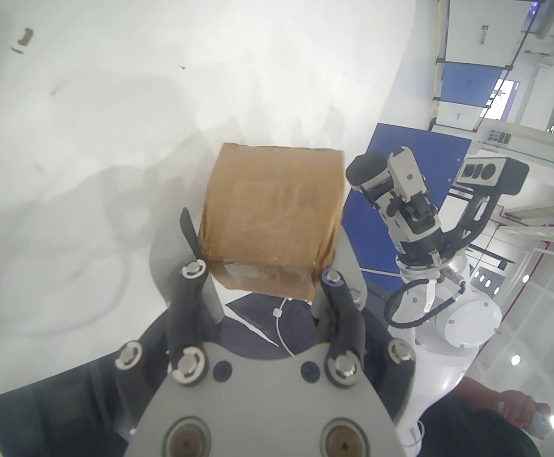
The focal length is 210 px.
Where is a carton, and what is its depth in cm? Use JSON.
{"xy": [270, 208], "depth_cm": 10.3}
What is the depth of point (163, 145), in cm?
13.9
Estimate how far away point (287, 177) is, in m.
0.108
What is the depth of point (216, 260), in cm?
9.9
